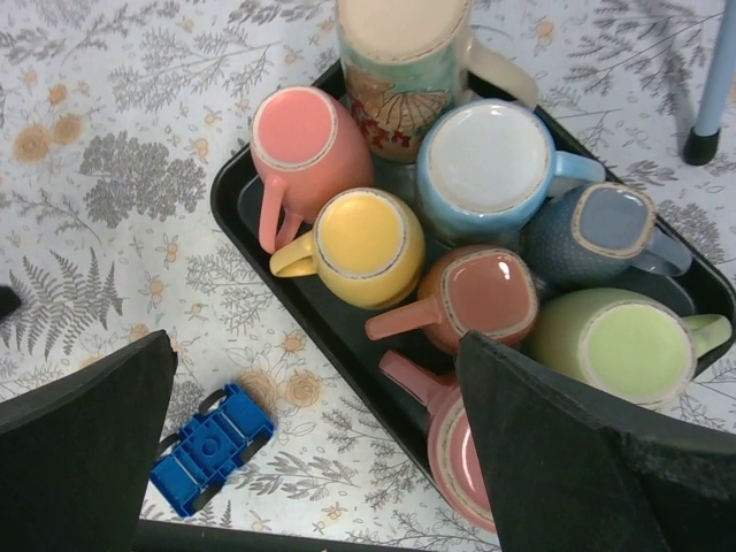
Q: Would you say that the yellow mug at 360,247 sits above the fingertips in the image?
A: yes
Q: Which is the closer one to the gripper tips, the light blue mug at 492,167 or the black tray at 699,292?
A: the light blue mug
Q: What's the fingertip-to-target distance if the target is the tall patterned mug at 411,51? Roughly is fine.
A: around 19 centimetres
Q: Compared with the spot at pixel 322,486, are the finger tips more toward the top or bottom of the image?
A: top
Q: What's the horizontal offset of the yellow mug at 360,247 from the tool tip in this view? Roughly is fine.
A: 3 centimetres to the right
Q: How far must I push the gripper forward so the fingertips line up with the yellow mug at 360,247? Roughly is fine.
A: around 12 centimetres
